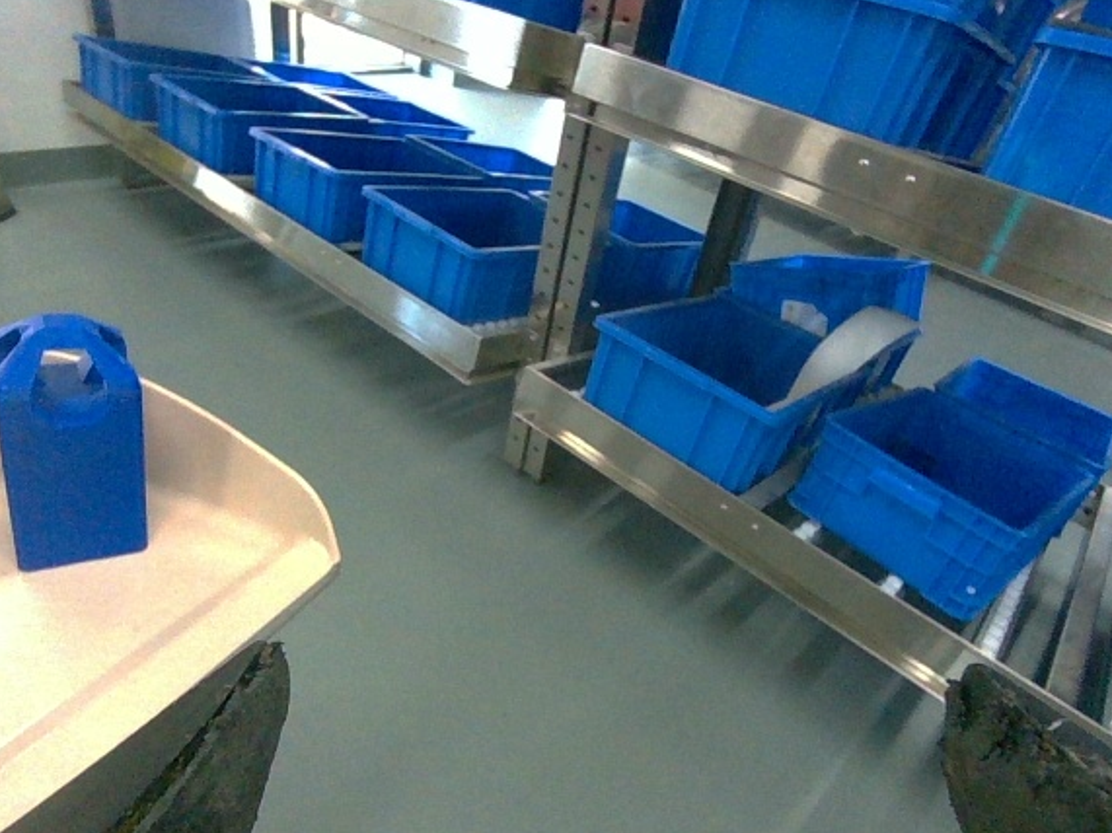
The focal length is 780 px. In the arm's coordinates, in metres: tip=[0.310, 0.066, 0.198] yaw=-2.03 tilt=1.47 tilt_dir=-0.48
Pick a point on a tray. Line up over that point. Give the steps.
Tray: at (43, 668)
Where the gripper would land: below the image
Error right in the image ≈ -0.151 m
Error up in the image ≈ 0.093 m
Image right, in the arm's axes = (cos(yaw), sin(yaw)) = (cos(-2.03), sin(-2.03)) = (-0.443, -0.896)
Image up, in the arm's axes = (-sin(yaw), cos(yaw)) = (0.896, -0.443)
Move = error right × image right + error up × image up = -0.151 × (-0.443, -0.896) + 0.093 × (0.896, -0.443) = (0.150, 0.094) m
Goal = tip + move = (0.310, 0.066) + (0.150, 0.094) = (0.460, 0.160) m
Length of the move = √(0.150² + 0.094²) = 0.177 m
Lined up before the move (within 0.02 m)? 0.177 ≥ 0.02, so no
